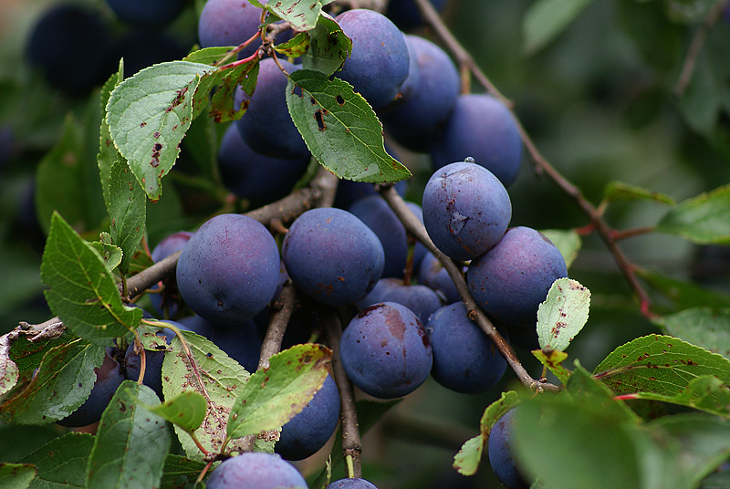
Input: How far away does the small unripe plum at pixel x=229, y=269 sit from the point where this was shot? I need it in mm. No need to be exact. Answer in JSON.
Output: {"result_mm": 251}
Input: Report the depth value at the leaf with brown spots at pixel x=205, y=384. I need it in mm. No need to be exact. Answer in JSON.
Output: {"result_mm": 246}
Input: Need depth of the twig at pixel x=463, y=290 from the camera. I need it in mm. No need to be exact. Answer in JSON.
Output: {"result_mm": 267}
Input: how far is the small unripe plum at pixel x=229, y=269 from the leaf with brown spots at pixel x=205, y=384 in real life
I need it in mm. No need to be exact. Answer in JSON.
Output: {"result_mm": 29}
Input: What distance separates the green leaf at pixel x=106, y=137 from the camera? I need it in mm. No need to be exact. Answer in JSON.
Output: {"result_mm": 273}
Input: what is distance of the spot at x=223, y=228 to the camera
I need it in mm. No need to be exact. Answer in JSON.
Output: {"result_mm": 255}
